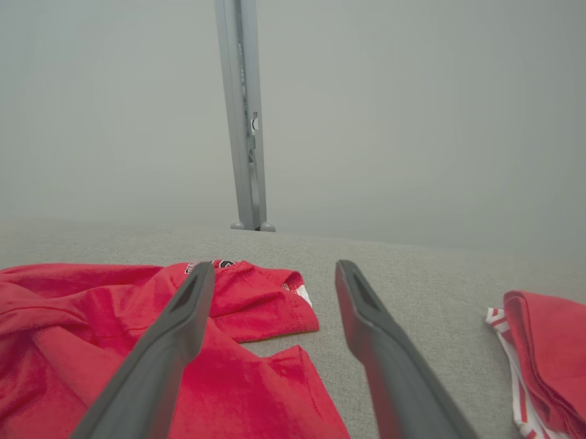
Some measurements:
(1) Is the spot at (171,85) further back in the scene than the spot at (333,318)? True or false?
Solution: true
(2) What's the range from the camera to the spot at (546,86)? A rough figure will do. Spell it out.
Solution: fifty-two centimetres
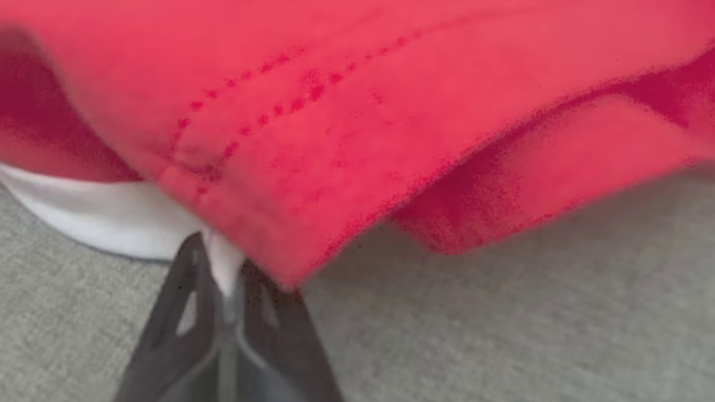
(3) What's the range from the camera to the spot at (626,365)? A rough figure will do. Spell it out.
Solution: nine centimetres
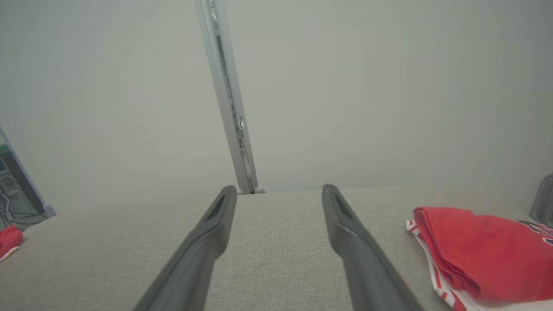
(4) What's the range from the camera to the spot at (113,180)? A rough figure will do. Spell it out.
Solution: eighty-three centimetres
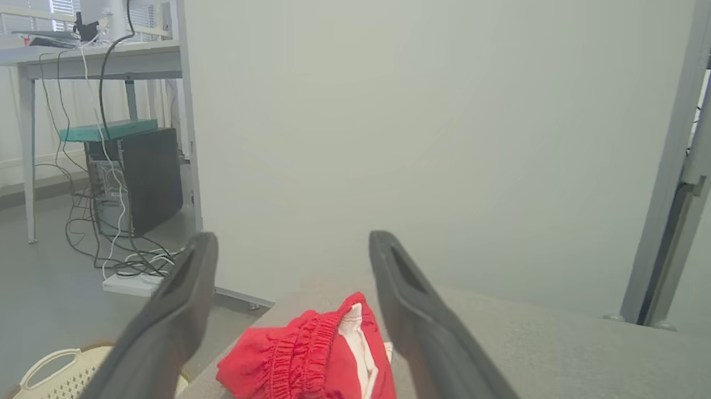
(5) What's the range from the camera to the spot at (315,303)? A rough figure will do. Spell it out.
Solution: forty-eight centimetres
